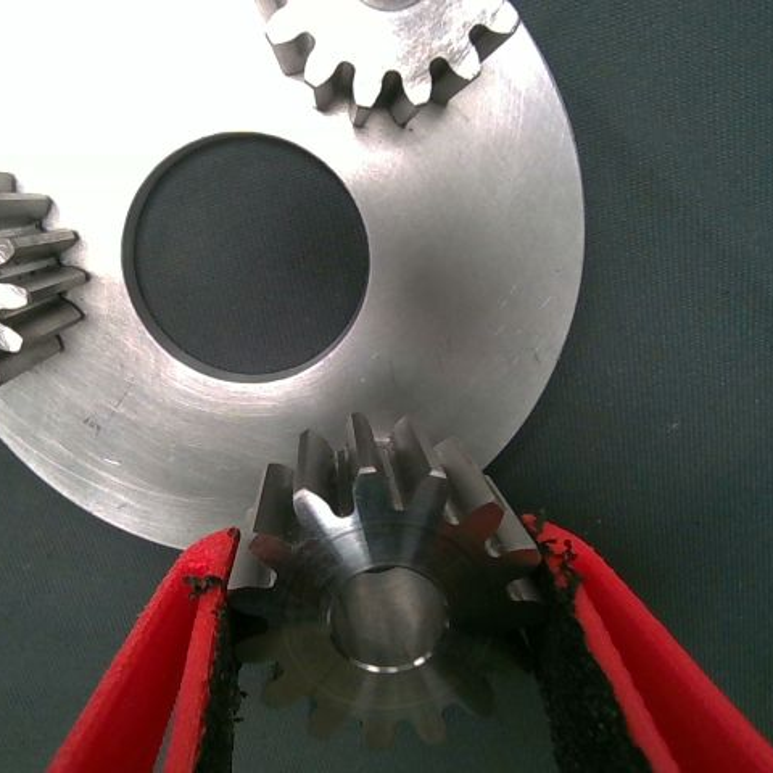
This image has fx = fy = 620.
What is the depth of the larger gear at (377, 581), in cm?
8.1
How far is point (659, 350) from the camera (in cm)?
14.1
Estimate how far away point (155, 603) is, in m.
0.08
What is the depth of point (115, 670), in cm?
6.8
